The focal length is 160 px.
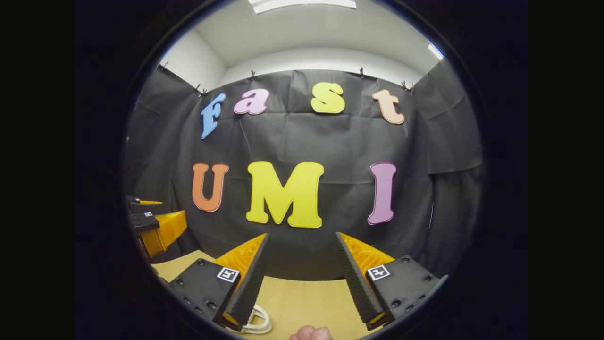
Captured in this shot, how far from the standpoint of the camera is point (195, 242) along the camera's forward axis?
830 millimetres

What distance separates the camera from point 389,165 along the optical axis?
0.635 meters

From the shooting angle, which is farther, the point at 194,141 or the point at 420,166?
the point at 194,141

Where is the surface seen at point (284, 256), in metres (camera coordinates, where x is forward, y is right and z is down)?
(0.641, -0.063, 0.379)

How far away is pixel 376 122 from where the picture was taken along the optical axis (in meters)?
0.695

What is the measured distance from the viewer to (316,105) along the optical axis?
0.725 meters

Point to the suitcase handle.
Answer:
[257, 323]

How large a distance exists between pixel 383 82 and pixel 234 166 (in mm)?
1168

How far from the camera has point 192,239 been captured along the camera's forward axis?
0.837 metres

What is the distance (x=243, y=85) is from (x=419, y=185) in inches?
52.81

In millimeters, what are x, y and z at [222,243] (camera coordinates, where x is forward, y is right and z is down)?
(754, -436, 390)

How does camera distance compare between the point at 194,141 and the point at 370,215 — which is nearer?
the point at 370,215

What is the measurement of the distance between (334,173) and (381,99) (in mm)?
639

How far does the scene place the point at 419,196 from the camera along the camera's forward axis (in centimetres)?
64.6

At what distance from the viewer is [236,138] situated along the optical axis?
79.9 centimetres

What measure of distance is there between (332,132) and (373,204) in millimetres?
423

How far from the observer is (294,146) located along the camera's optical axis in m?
0.702
